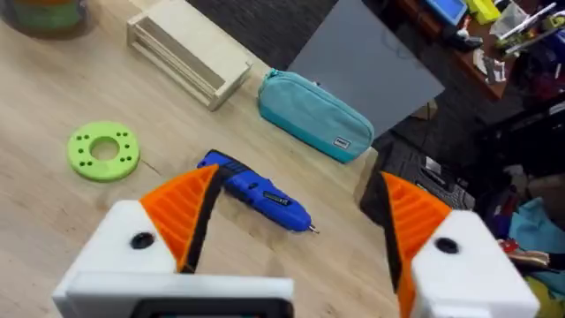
Can you tell how far the surface at column 155, row 83 is from the camera?
1) 94.2 centimeters
2) 55.0 centimeters
Answer: 2)
what is distance of the pouch at column 315, row 115 to the camera
1) 138.5 centimeters
2) 90.4 centimeters
3) 212.2 centimeters
4) 59.0 centimeters
Answer: 4)
Tell me the distance between the camera and the surface at column 5, row 237.
1) 38.7 centimeters
2) 11.3 centimeters
3) 17.1 centimeters
4) 25.7 centimeters
Answer: 1)
From the camera's point of view, is the disc at column 104, row 151 more than 70 centimeters away?
1) Yes
2) No
Answer: 2)
For this image, is the screwdriver at column 256, row 199 less than 26 centimeters away from the camera?
1) No
2) Yes
Answer: 1)
Tell me how far into the scene the surface at column 186, row 122 sits, measured from the camera.
1) 34.4 centimeters
2) 54.6 centimeters
Answer: 2)
